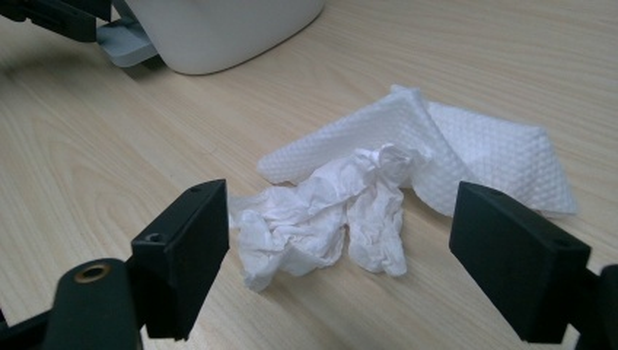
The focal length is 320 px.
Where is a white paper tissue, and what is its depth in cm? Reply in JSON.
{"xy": [419, 143], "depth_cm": 14.5}
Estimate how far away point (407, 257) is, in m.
0.160
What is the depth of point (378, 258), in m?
0.154
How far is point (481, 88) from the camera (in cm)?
22.6
